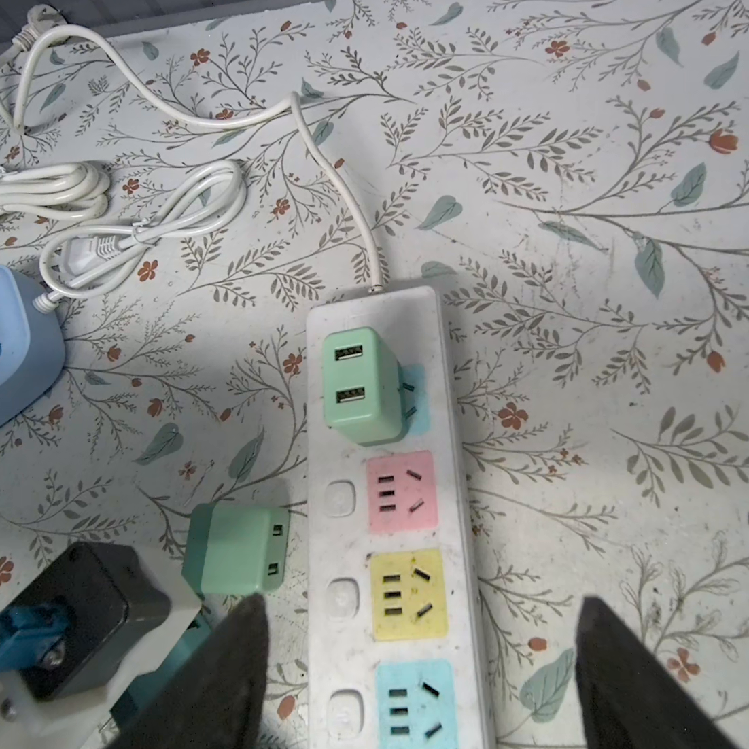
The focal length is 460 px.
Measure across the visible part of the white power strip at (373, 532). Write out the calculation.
True size ≈ 7.8 cm
Opposite edges: (309, 533), (470, 532)
Apparent size = √((470 - 309)² + (533 - 532)²) = 161 px
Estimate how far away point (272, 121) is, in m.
0.36
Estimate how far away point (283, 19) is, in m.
0.39
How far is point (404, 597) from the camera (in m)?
0.21
